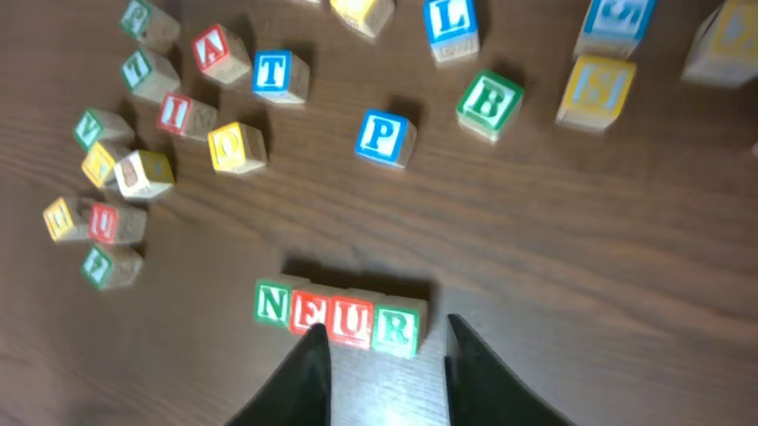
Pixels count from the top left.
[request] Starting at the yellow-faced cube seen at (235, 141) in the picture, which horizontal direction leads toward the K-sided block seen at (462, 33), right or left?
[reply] right
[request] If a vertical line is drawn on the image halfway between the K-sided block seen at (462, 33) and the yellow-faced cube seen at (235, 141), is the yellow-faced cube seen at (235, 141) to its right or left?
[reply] left
